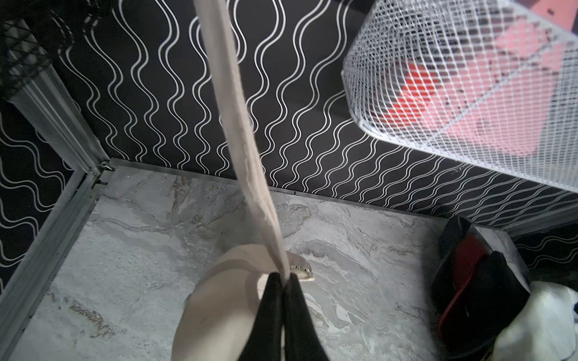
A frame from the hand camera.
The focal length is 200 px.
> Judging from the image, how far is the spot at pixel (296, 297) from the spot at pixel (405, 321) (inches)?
18.5 in.
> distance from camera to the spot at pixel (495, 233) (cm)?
63.5 cm.
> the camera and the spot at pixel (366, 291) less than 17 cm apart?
No.
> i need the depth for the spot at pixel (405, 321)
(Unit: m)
0.404 m.
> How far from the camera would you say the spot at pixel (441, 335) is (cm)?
39.5 cm.
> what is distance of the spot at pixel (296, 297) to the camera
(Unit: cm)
7.6 cm.
